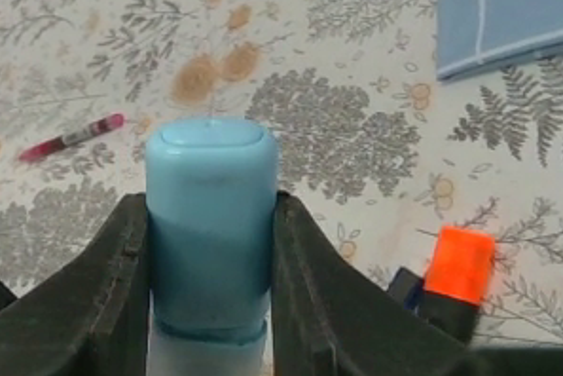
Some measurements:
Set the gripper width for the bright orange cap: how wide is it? 1.0 in
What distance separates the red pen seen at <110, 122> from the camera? 22.3 in
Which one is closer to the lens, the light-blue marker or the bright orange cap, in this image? The light-blue marker
